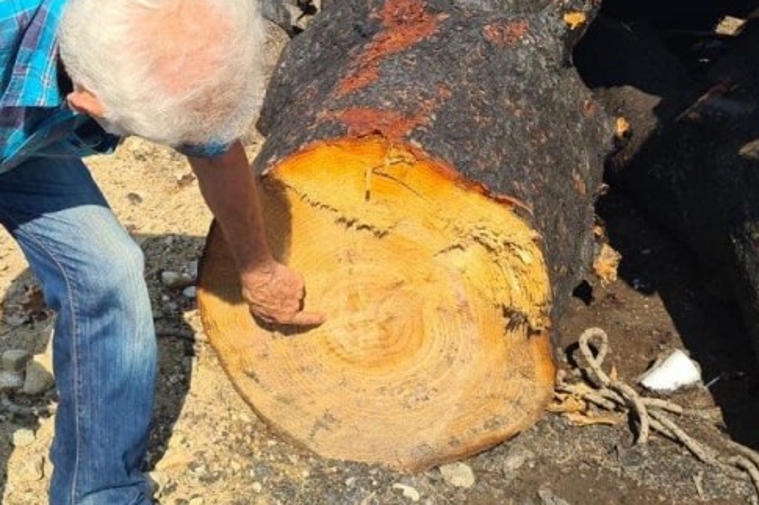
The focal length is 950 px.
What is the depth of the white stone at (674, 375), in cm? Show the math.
Edge pixels: (638, 381), (700, 367)
Actual size ≈ 18.2 cm
Size in the image = √((700 − 638)² + (381 − 367)²) = 64 px
Distance from the camera = focal length × actual size / size in the image = 950 × 18.2 / 64 = 270.2 cm
